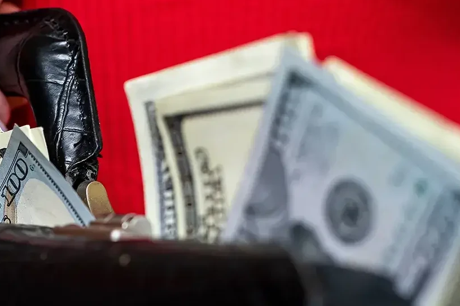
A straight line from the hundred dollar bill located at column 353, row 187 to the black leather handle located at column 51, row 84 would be 14.0 cm long.
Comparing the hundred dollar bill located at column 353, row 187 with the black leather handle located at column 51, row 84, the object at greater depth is the black leather handle.
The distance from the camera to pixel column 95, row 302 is 35.8 cm.
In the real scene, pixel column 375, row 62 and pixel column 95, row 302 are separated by 20.2 cm, point to point.
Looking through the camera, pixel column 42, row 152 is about 43.4 cm away.
